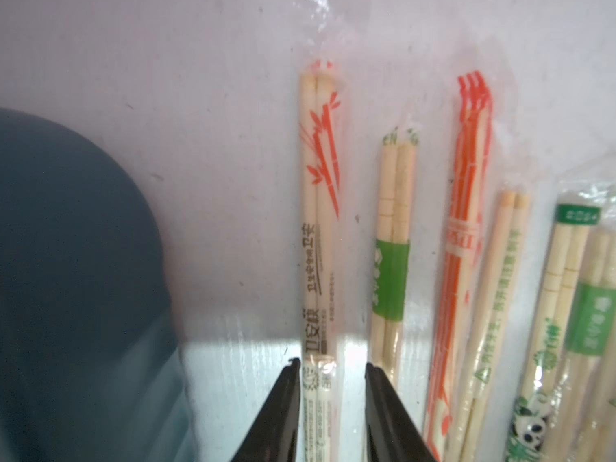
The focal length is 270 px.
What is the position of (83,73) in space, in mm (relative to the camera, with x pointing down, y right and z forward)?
(-45, -69, 89)

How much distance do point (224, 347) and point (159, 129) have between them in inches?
2.98

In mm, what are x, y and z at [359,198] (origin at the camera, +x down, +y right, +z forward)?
(-10, 18, 91)

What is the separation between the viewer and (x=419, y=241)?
0.093 meters

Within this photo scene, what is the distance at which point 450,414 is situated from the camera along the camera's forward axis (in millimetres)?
107

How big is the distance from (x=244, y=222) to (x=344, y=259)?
37 mm

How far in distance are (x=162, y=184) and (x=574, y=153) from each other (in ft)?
0.453

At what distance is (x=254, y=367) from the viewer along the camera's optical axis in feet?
0.357

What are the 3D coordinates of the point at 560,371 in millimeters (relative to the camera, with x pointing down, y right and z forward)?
(53, 100, 101)

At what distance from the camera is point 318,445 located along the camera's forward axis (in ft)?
0.367

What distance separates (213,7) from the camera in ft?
0.270

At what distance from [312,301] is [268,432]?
0.131 feet

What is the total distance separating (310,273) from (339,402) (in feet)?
0.175

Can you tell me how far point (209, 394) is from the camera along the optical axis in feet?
0.371

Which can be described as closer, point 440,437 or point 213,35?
point 213,35

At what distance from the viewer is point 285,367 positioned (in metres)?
0.091

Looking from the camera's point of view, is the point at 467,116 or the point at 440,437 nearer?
the point at 467,116

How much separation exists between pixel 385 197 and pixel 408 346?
55 millimetres

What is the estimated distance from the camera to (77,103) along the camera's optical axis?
0.301ft

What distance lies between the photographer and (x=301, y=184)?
9.1 cm

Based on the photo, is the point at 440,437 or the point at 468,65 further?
the point at 440,437
